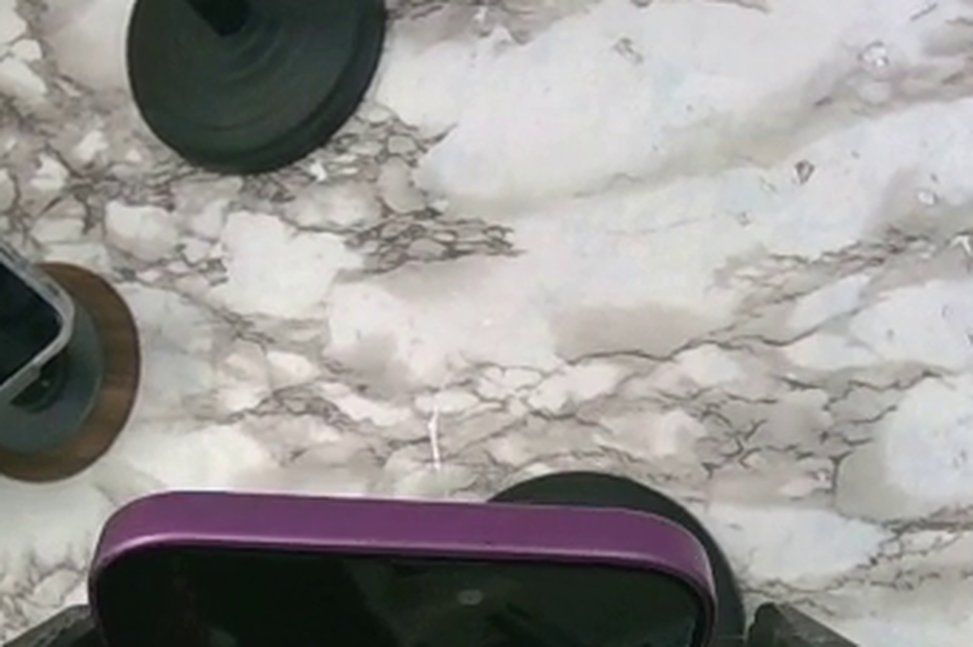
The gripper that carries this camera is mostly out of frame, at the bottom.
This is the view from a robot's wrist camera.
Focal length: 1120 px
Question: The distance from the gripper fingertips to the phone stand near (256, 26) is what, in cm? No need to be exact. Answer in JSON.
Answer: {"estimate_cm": 36}

